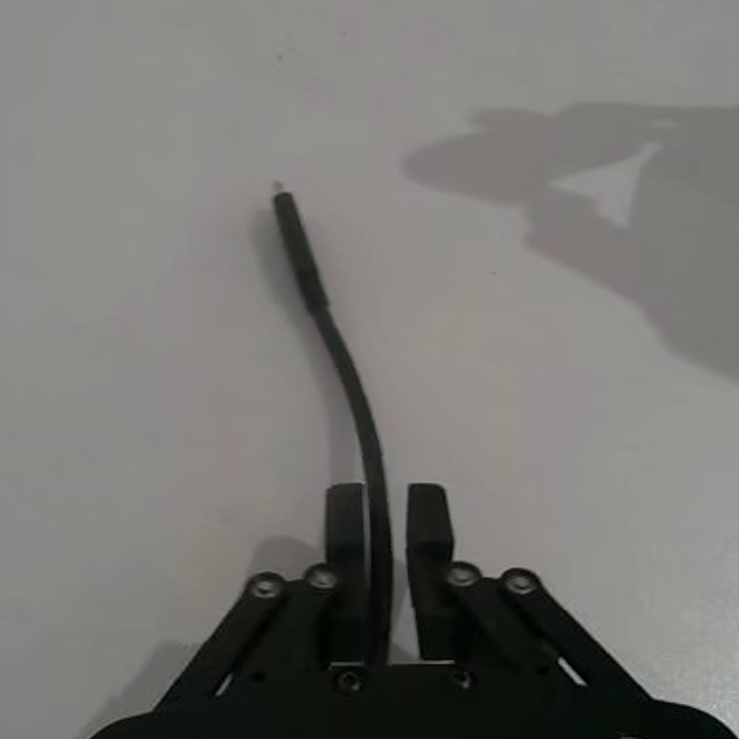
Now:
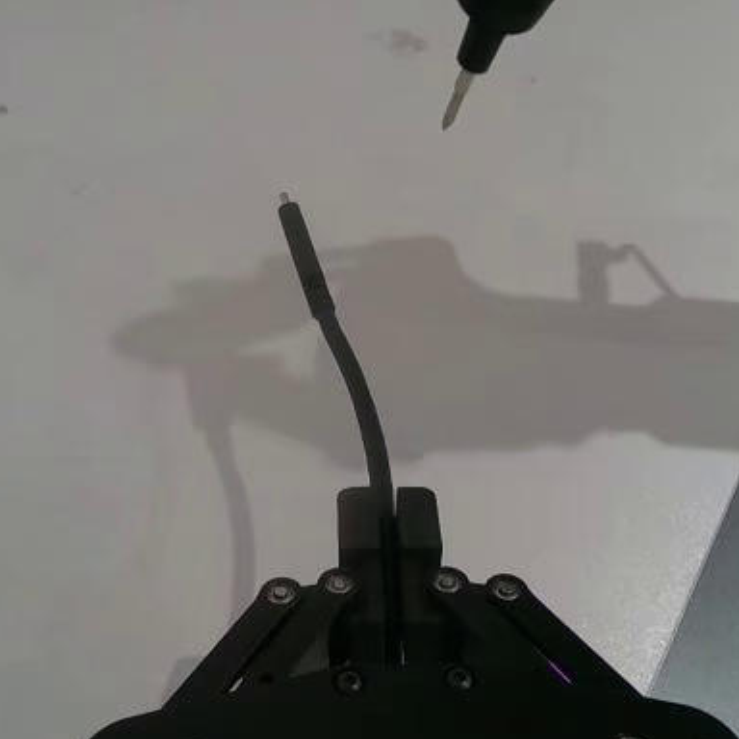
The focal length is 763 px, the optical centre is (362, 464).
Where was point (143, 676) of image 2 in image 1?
hidden
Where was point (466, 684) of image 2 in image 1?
on the gripper
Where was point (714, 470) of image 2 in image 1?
out of view
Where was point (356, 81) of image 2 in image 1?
out of view
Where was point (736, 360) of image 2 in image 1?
out of view
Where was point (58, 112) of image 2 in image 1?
out of view
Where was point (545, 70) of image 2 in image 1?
out of view
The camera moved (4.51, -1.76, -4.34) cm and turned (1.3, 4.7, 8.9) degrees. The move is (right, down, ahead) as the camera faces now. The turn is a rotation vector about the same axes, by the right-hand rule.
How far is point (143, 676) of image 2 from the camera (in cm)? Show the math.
Match in image 1: hidden, so can't triangulate
Depth by eye ≈ 20.9 cm
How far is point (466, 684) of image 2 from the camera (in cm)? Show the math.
Match in image 1: it moves with the camera, so can't triangulate
Depth by eye ≈ 11.2 cm
